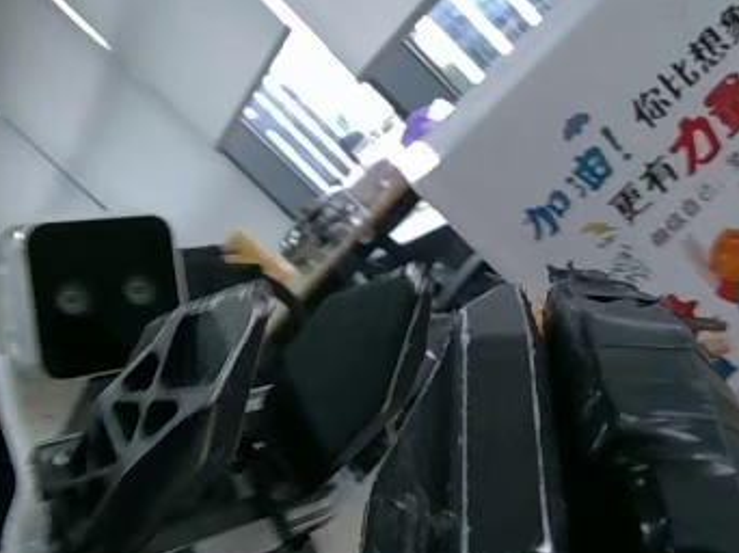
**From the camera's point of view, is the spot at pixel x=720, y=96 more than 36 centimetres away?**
No.

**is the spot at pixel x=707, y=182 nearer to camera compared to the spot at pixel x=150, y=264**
No.

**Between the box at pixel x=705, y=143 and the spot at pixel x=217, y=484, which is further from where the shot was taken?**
The box at pixel x=705, y=143.

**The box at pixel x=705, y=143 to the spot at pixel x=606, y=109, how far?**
3.6 centimetres.

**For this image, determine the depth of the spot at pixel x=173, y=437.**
14.8 centimetres.

